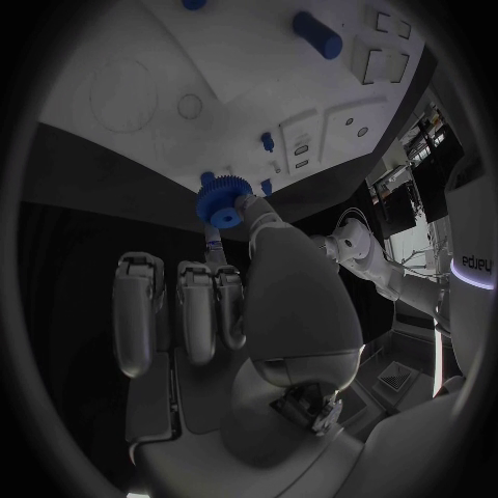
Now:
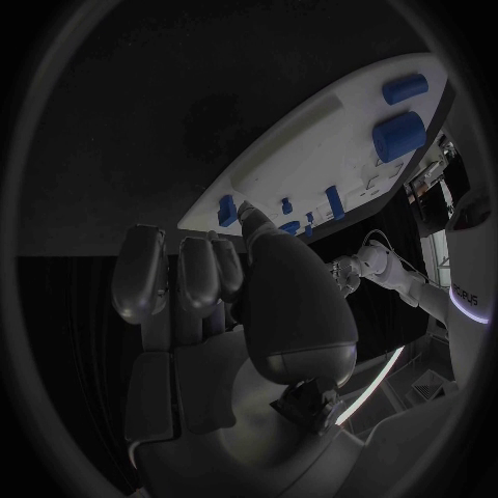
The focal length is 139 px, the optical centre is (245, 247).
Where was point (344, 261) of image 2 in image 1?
[318, 241]
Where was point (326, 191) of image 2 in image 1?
[295, 21]
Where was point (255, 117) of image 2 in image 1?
out of view
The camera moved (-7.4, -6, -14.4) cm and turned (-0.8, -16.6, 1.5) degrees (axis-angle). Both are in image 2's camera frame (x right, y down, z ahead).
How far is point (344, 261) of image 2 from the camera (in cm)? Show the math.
Same point in image 1: (318, 241)
Lens distortion: too large to triangulate
Depth by eye: about 39.2 cm
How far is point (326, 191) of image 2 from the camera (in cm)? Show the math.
Same point in image 1: (295, 21)
Lens distortion: too large to triangulate
Depth by eye: about 17.2 cm
